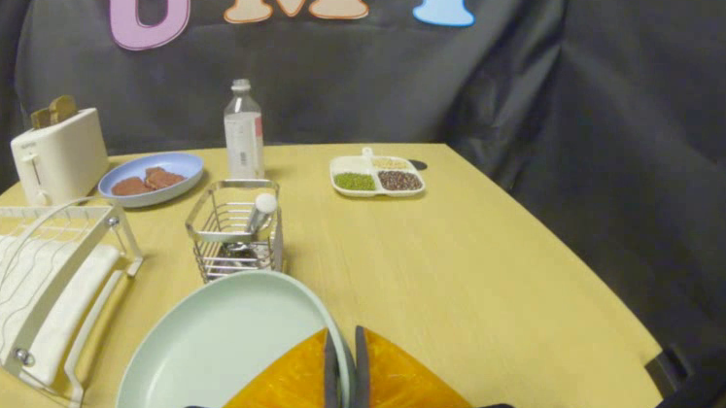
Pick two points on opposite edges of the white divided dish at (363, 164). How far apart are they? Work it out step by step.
True size ≈ 16.1 cm
Edges: (329, 172), (417, 172)
Size in pixels = 417 − 329 = 88 px
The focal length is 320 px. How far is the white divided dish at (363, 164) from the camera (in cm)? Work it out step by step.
Distance = focal length × true size / size in pixels = 320 × 16.1 / 88 = 58.5 cm
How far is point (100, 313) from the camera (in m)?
0.233
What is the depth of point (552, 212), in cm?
84.6
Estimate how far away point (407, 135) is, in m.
0.816
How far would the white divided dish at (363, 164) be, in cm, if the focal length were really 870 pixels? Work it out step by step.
Distance = focal length × true size / size in pixels = 870 × 16.1 / 88 = 159.2 cm
